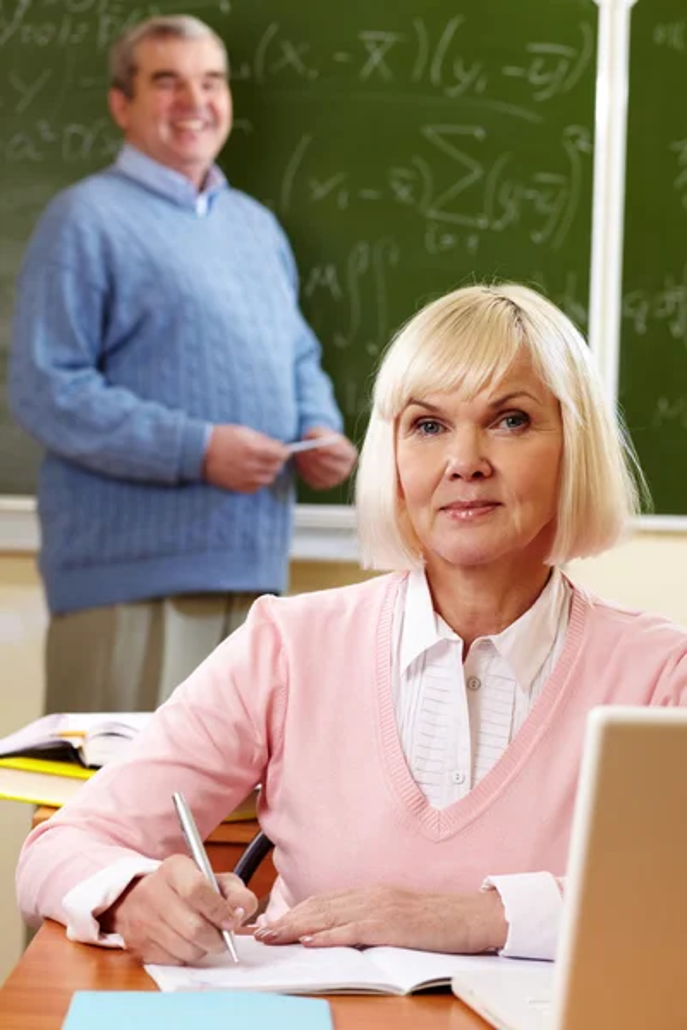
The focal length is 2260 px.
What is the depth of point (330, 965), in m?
1.39
